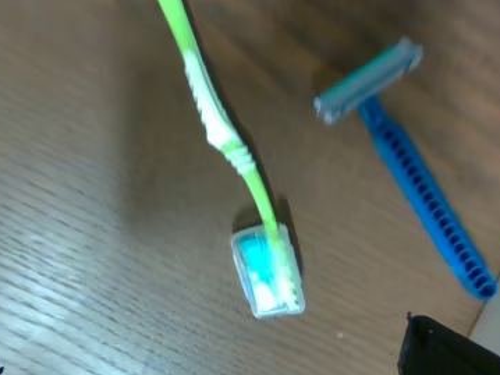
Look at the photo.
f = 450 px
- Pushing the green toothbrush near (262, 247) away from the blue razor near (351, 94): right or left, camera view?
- Left.
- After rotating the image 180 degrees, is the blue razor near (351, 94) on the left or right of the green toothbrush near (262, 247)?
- Left.
